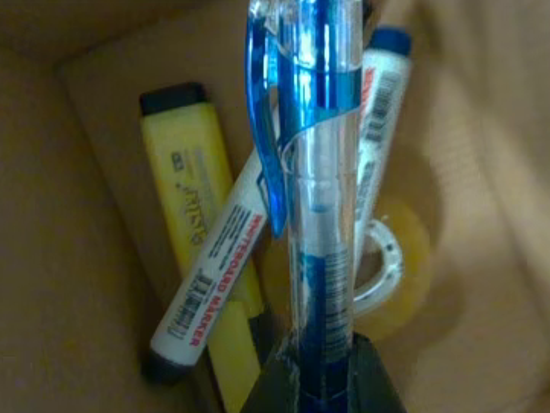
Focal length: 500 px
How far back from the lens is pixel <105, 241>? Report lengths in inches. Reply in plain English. Along the camera's viewing axis, pixel <105, 241> is 6.9 inches out.
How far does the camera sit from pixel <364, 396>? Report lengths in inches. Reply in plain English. In this image, the depth of pixel <364, 396> is roughly 2.8 inches.
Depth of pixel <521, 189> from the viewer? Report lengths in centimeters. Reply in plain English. The camera is separated from pixel <521, 189> by 16.5 centimeters.
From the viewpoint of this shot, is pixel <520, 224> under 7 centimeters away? no
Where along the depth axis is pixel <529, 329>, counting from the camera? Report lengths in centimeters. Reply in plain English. Pixel <529, 329> lies at roughly 18.1 centimeters from the camera.
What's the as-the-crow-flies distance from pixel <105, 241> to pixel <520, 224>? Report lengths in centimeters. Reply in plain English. Measured point to point, pixel <105, 241> and pixel <520, 224> are 14.7 centimeters apart.
